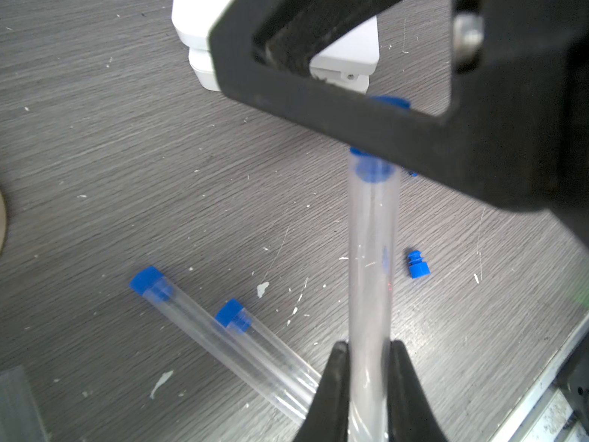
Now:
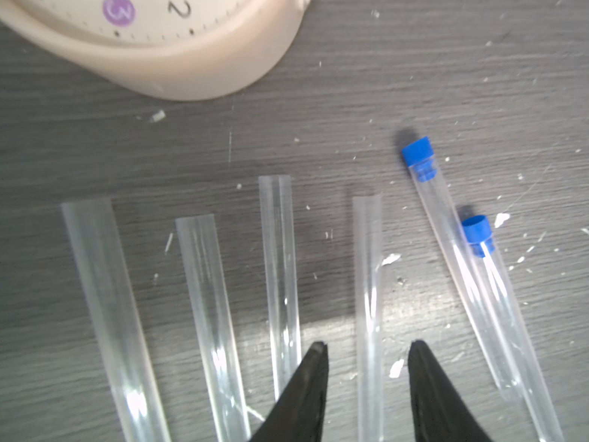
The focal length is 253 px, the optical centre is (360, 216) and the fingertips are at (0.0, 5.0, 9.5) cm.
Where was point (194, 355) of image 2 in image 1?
out of view
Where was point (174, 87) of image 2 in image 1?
out of view
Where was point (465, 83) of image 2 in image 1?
[185, 206]
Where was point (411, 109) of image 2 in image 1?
[140, 248]
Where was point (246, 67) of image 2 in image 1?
out of view
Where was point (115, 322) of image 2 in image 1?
out of view
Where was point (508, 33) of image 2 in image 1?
[211, 156]
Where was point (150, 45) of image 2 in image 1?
out of view
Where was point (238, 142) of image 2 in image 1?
out of view
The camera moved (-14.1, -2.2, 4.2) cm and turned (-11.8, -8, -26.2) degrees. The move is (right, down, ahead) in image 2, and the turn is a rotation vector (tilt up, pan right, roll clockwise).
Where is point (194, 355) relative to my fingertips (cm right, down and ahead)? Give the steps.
Match in image 1: out of view, so can't triangulate
Depth by eye: about 13.0 cm
Right of the camera: about -8.6 cm
Down from the camera: about 6.7 cm
Offset = (right, down, depth) - fingertips = (-8.6, 6.7, 13.0) - (0.0, 5.0, 9.5) = (-8.6, 1.7, 3.5) cm
Is that point where the fingertips would close? no
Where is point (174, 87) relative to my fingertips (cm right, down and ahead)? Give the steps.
Match in image 1: out of view, so can't triangulate
Depth by eye: about 10.8 cm
Right of the camera: about -8.0 cm
Down from the camera: about -5.2 cm
Offset = (right, down, depth) - fingertips = (-8.0, -5.2, 10.8) - (0.0, 5.0, 9.5) = (-8.0, -10.2, 1.3) cm
Is that point where the fingertips would close? no
